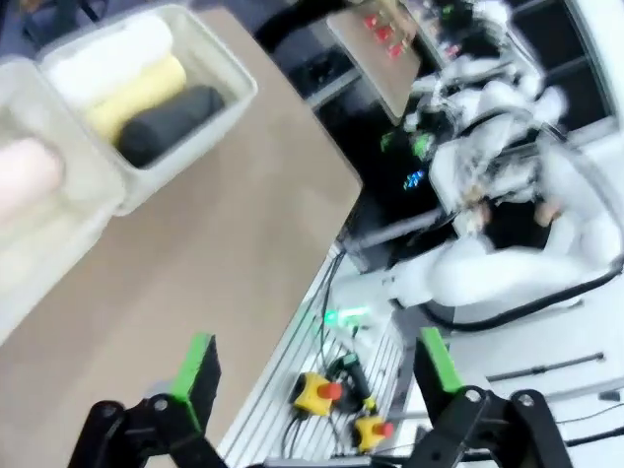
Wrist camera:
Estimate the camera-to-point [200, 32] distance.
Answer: 50.0 cm
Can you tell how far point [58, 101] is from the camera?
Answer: 29.4 cm
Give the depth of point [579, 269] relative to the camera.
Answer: 56.4 cm
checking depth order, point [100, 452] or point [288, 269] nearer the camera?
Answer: point [100, 452]
